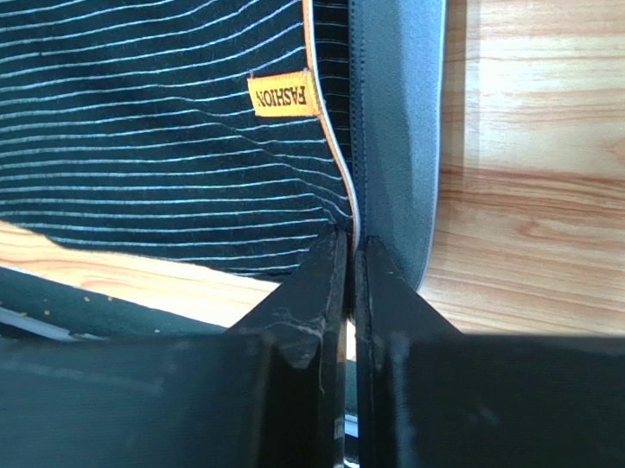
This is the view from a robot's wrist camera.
lens-to-orange label at pixel column 283, row 94 distance ... 0.16 m.
the light grey waistband at pixel column 399, row 72 range from camera ... 0.14 m.
